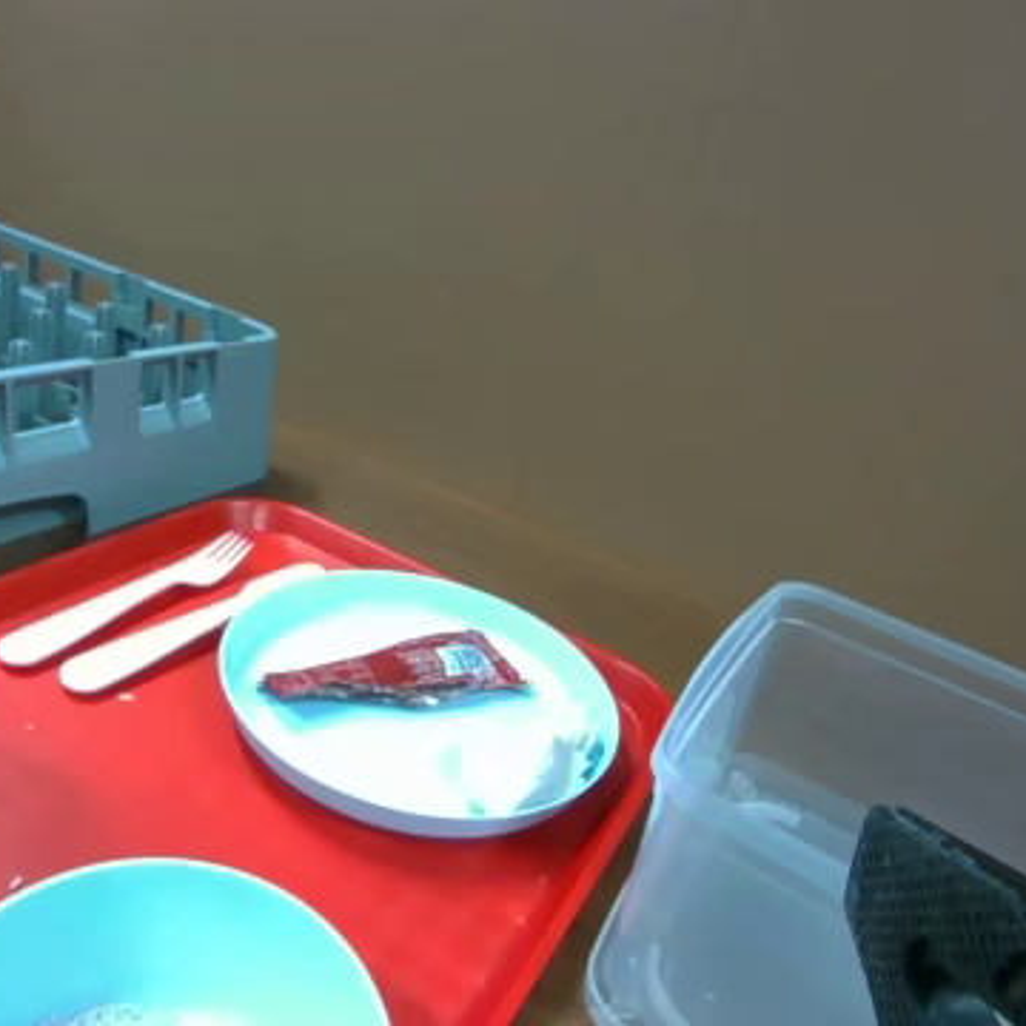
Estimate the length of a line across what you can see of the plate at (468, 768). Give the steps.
True span ≈ 17.9 cm
Edge pixels: (222, 639), (609, 768)
Span in the image = √((609 − 222)² + (768 − 639)²) = 408 px
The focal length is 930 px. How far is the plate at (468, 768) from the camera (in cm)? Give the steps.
Depth = focal length × true span ÷ span in the image = 930 × 17.9 ÷ 408 = 40.8 cm
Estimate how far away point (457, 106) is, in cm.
61.3
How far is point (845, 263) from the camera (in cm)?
52.3
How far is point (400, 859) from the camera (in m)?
0.34
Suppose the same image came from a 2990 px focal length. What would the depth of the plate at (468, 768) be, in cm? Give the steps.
Depth = focal length × true span ÷ span in the image = 2990 × 17.9 ÷ 408 = 131.2 cm
